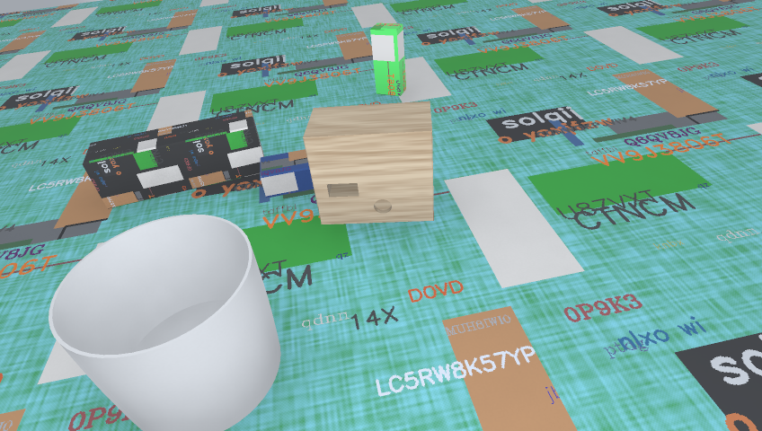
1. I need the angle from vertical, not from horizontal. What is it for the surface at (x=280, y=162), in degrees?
90°.
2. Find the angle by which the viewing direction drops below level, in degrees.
39°.
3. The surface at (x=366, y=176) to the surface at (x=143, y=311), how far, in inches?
4.6 in.
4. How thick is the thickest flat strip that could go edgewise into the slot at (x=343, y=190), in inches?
0.3 in.
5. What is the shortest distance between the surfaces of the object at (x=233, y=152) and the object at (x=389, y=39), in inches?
4.4 in.
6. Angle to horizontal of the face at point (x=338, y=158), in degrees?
90°.
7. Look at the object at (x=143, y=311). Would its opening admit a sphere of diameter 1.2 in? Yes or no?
Yes.
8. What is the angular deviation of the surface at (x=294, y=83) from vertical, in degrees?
90°.
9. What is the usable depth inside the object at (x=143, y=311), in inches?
1.9 in.
